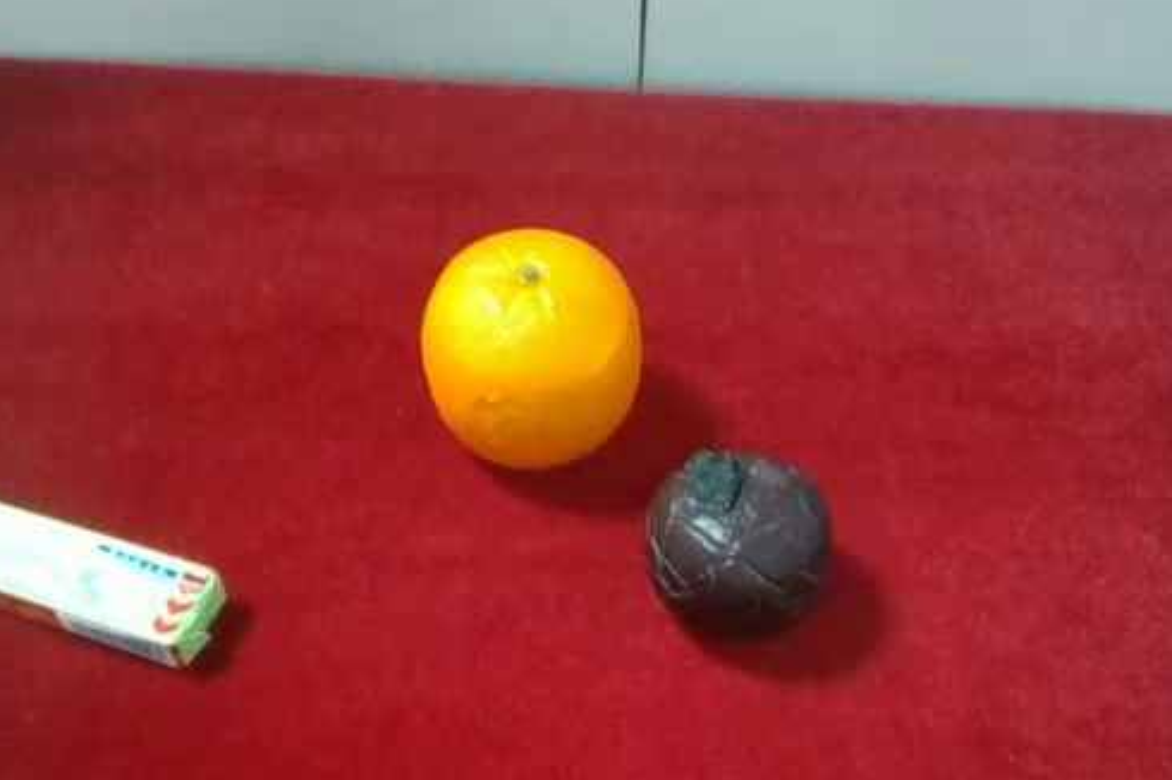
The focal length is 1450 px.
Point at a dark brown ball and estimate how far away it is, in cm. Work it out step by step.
Location: (740, 529)
Edge pixels: (649, 539), (831, 551)
Apparent size = √((831 − 649)² + (551 − 539)²) = 182 px
True size ≈ 5.5 cm
Distance = focal length × true size ÷ apparent size = 1450 × 5.5 ÷ 182 = 43.8 cm
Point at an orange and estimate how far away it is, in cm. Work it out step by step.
Location: (534, 328)
Edge pixels: (530, 228), (530, 467)
Apparent size = 467 − 228 = 239 px
True size ≈ 7.8 cm
Distance = focal length × true size ÷ apparent size = 1450 × 7.8 ÷ 239 = 47.3 cm
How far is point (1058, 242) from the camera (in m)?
0.59
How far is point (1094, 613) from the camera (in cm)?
48.3
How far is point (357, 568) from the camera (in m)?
0.48
